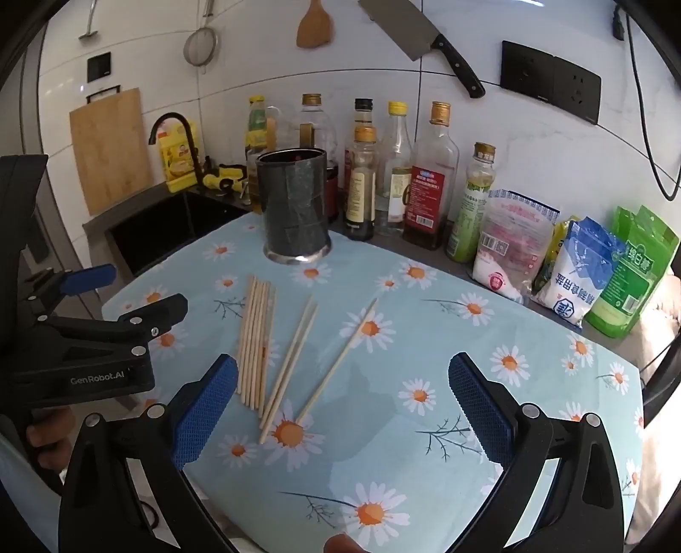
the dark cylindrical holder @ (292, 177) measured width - 9.4 cm
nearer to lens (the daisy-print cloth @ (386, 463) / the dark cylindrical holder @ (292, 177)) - the daisy-print cloth
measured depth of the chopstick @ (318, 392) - 24.4 cm
